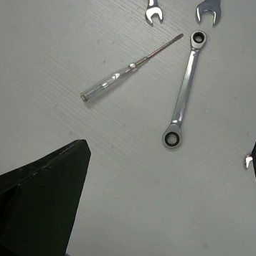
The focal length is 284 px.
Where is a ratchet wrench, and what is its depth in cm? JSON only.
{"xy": [183, 89], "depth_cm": 32.0}
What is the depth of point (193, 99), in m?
0.320
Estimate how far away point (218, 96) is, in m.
0.321
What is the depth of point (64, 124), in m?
0.314
